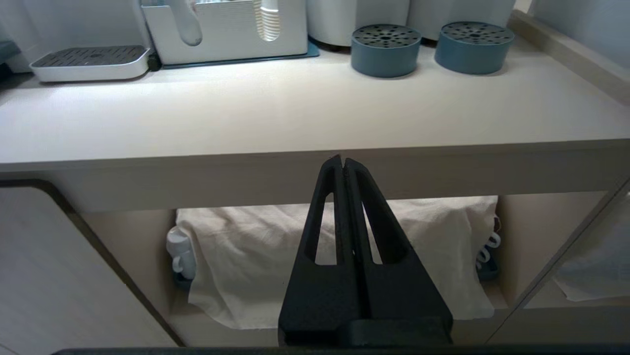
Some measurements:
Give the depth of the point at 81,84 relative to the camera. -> I'd say 56.5 centimetres.
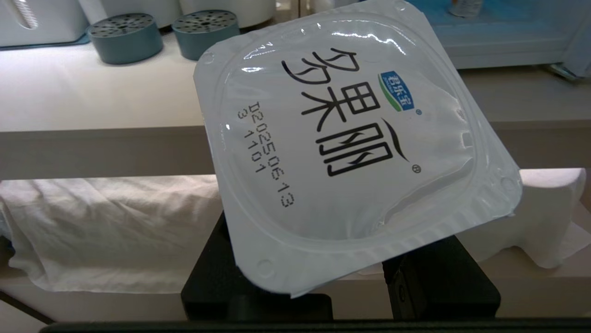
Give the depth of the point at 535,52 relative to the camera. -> I'd say 45.7 centimetres.
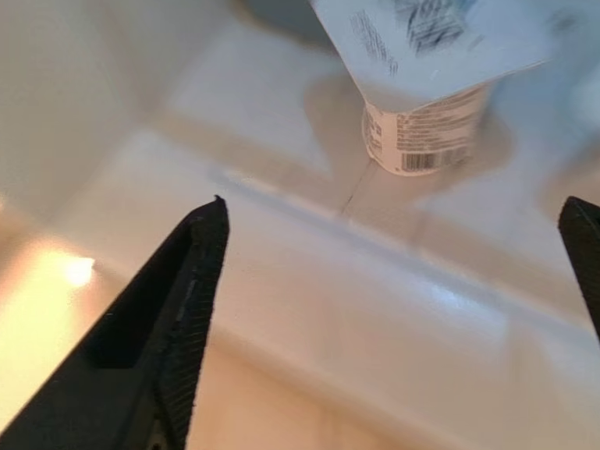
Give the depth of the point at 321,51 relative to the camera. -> I'd say 25.8 centimetres.
